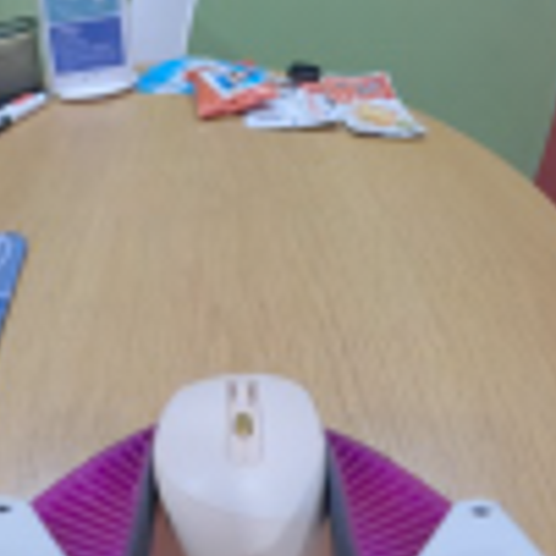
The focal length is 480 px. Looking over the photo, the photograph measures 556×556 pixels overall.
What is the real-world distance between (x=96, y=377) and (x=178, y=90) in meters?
0.407

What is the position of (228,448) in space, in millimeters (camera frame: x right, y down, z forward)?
(-13, 46, 123)

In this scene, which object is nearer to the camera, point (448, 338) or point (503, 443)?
point (503, 443)

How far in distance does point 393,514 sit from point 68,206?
0.321 metres

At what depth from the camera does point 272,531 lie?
11.3cm

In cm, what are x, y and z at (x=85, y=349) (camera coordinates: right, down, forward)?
(-10.2, 3.9, 24.1)

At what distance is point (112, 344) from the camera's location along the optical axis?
0.810ft

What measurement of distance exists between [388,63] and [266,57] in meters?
0.357

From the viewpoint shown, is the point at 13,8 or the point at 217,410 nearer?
the point at 217,410

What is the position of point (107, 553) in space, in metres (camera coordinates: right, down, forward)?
(-0.033, 0.057, 0.082)

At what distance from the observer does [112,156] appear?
0.402 metres

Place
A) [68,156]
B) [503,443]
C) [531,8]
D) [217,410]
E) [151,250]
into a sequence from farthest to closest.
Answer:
[531,8], [68,156], [151,250], [503,443], [217,410]

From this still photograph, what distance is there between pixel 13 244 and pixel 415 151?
0.369 metres

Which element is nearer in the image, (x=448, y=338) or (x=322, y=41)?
(x=448, y=338)

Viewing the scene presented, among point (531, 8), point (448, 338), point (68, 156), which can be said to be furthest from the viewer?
point (531, 8)

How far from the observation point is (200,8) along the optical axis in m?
1.133

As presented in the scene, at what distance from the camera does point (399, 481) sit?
117 millimetres

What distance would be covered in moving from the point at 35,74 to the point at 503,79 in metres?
1.381

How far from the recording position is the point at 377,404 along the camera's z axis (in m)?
0.232

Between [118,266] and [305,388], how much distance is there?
5.60 inches

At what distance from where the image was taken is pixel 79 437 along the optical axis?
202 mm

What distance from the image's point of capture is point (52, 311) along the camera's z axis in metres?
0.260

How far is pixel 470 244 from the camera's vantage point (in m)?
0.339
